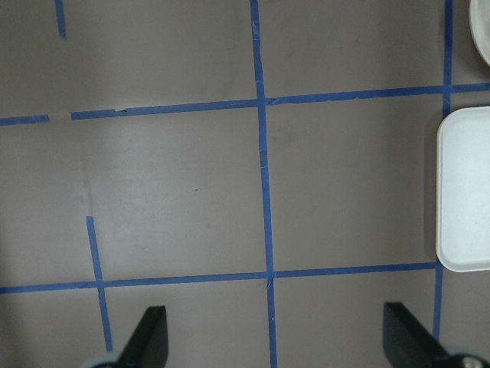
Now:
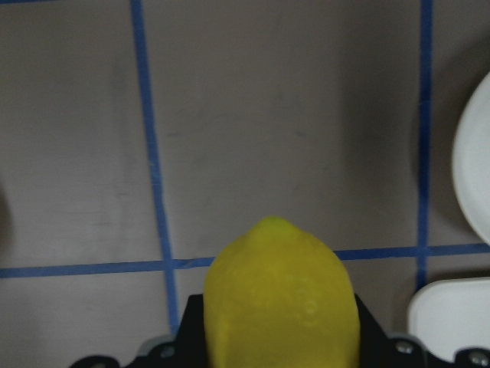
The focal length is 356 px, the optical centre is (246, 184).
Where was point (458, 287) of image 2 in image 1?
[474, 116]
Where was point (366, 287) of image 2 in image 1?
[406, 118]
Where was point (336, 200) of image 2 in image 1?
[384, 49]
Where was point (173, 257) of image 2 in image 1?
[264, 96]
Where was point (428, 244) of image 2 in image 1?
[452, 83]
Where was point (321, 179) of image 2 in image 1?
[373, 33]
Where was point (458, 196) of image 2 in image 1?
[473, 35]
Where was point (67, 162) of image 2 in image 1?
[193, 24]
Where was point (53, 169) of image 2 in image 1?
[182, 30]
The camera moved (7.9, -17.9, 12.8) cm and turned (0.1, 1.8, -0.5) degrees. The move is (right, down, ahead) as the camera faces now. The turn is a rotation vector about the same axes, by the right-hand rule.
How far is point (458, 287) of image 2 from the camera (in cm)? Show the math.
Same point in image 1: (474, 116)
Lens distortion: small
Without the rotation = (474, 116) rotated by (-0.1, -1.8, 0.5) degrees = (459, 120)
Disparity in y = 120 − 287 = -167 px
Pixels from centre = 120 − 184 = -64 px
Depth = (focal length × move down − pixels from centre × move ahead) ÷ disparity = (356 × (-17.9) − (-64) × 12.8) ÷ (-167) = (-6372.4 − (-819.2)) ÷ (-167) = -5553.2 ÷ (-167) = 33.3 cm
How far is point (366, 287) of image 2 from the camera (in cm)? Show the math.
Same point in image 1: (406, 118)
Lens distortion: small
Without the rotation = (406, 118) rotated by (-0.1, -1.8, 0.5) degrees = (393, 121)
Disparity in y = 121 − 287 = -166 px
Pixels from centre = 121 − 184 = -63 px
Depth = (focal length × move down − pixels from centre × move ahead) ÷ disparity = (356 × (-17.9) − (-63) × 12.8) ÷ (-166) = (-6372.4 − (-806.4)) ÷ (-166) = -5566 ÷ (-166) = 33.5 cm
